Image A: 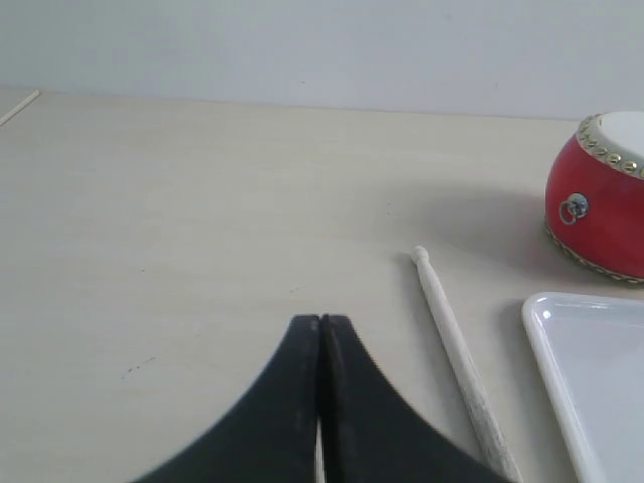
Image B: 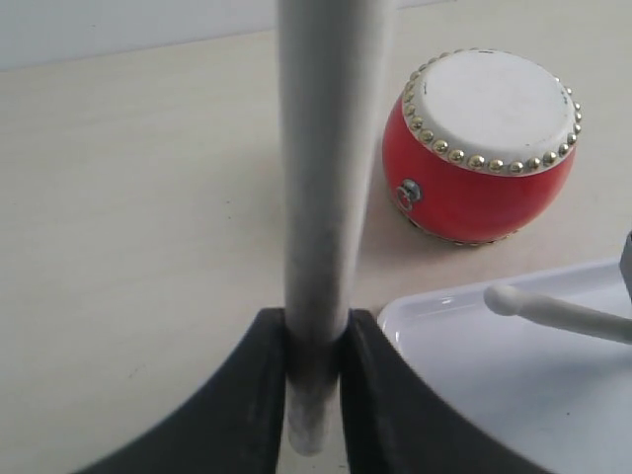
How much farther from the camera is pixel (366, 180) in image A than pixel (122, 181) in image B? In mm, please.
91 millimeters.
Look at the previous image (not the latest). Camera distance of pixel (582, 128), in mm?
430 millimeters.
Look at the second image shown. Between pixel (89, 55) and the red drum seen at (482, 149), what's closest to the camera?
The red drum seen at (482, 149).
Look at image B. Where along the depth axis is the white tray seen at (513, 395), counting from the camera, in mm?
334 millimeters.
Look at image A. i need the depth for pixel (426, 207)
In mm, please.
498 millimeters.
